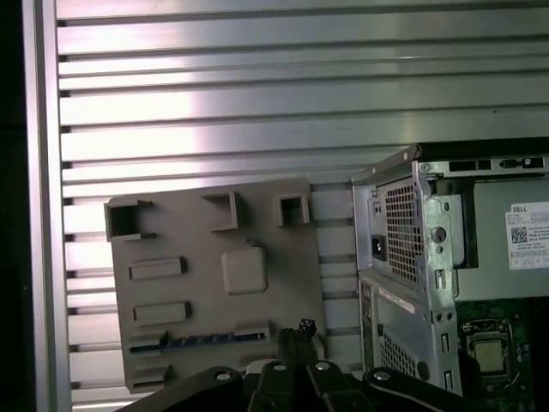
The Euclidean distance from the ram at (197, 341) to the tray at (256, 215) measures 142 mm.
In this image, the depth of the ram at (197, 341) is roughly 346 mm.
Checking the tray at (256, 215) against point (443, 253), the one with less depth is point (443, 253).
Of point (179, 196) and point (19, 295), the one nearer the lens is point (179, 196).
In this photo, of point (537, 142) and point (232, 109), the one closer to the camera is point (537, 142).
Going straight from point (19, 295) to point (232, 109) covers 1196 mm.
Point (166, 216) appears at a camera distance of 363 mm.
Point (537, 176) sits 215 mm from the camera.
